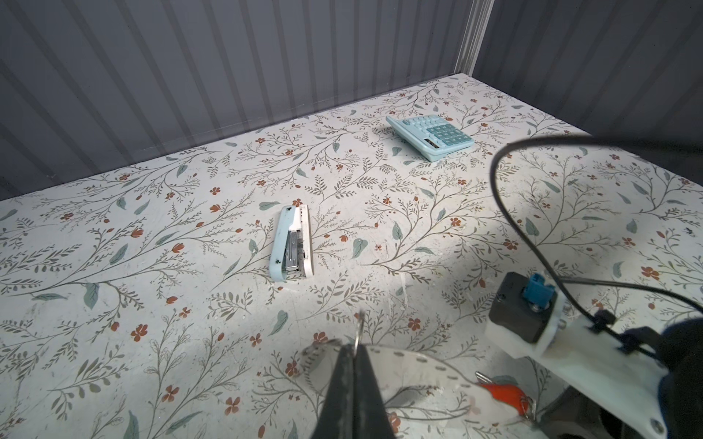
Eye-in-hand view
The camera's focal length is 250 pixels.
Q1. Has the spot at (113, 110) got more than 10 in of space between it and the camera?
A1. yep

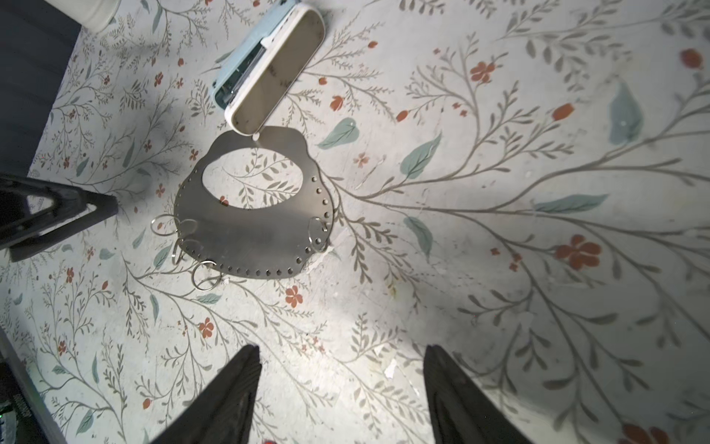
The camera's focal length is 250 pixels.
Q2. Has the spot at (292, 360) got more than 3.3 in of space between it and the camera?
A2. yep

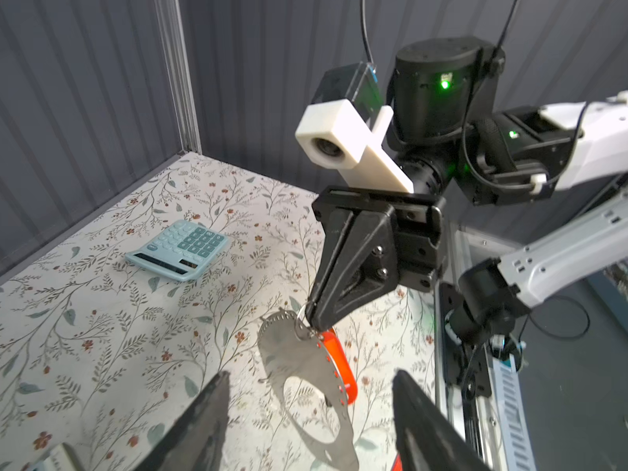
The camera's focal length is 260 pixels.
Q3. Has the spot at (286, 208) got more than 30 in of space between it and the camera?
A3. nope

